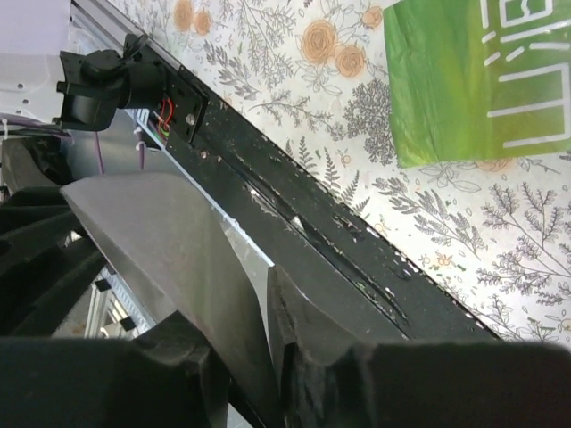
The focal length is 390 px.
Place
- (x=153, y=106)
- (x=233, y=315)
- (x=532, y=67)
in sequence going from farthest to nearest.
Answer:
(x=153, y=106), (x=532, y=67), (x=233, y=315)

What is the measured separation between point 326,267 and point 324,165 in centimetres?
11.0

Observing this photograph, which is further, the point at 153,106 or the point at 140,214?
the point at 153,106

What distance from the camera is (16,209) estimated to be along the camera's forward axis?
21.1 centimetres

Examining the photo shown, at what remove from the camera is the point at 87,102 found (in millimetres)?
432

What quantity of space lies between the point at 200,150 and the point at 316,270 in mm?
226

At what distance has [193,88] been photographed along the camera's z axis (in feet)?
1.62

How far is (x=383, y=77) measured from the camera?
34.7 centimetres

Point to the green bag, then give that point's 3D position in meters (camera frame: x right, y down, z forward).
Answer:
(497, 80), at (0.120, -0.076, 0.229)

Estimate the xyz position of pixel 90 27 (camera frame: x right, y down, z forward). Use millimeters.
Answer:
(-333, -320, 632)

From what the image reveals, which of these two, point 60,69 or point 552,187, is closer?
point 552,187

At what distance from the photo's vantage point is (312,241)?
1.404 feet

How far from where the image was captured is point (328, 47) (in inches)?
14.65

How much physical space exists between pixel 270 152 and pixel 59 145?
1.925 ft

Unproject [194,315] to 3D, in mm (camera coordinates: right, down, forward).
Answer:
(-20, 23, 85)

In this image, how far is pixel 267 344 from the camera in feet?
0.36

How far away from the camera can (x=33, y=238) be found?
0.615ft

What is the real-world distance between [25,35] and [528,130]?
0.77m
